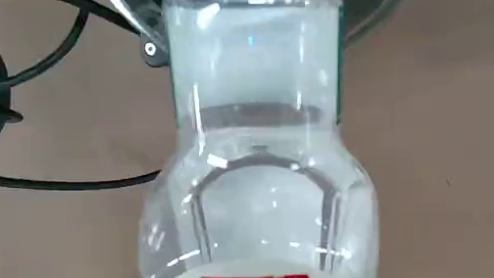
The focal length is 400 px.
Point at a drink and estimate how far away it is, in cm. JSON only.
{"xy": [256, 219], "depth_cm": 10.5}
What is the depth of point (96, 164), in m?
0.625
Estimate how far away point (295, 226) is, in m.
0.105
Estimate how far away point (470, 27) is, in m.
0.433
